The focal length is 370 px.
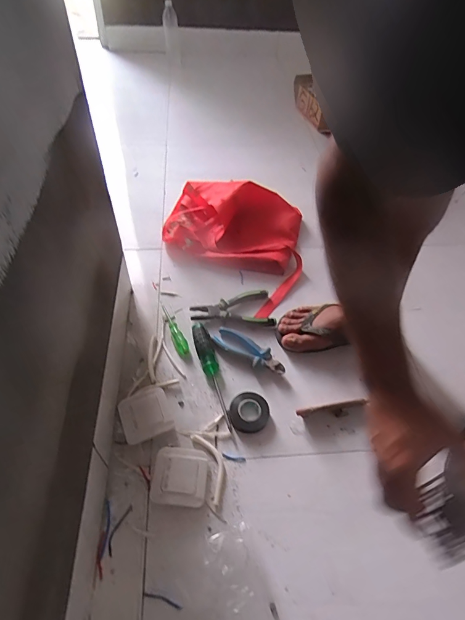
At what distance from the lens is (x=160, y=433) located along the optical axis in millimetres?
598

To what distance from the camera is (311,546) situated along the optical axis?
0.514 m

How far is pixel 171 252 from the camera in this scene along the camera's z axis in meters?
0.878

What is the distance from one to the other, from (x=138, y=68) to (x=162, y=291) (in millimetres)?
1392

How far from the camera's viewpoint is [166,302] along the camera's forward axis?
77.9 centimetres

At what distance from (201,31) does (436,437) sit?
2.253 meters

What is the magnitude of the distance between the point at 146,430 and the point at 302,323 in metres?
0.346

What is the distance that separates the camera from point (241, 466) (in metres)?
0.581

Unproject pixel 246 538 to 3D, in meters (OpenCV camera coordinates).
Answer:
(0.019, 0.320, 0.517)

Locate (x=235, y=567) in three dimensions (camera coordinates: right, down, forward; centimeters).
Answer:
(0.5, 34.3, 49.1)

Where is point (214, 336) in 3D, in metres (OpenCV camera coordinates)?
(-0.036, 0.053, 0.736)

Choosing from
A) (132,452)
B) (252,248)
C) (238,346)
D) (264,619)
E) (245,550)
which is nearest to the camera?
(264,619)

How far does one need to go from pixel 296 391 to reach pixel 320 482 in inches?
6.28

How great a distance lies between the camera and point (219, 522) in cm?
52.9

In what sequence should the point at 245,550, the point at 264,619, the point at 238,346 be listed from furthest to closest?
the point at 238,346
the point at 245,550
the point at 264,619

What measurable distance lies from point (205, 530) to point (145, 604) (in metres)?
0.109

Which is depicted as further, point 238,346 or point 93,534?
point 238,346

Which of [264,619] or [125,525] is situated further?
[125,525]

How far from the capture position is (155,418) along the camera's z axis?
601 mm

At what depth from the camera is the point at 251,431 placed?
61.1 cm

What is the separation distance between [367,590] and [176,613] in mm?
248

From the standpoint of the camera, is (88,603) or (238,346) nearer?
(88,603)

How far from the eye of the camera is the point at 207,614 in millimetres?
463
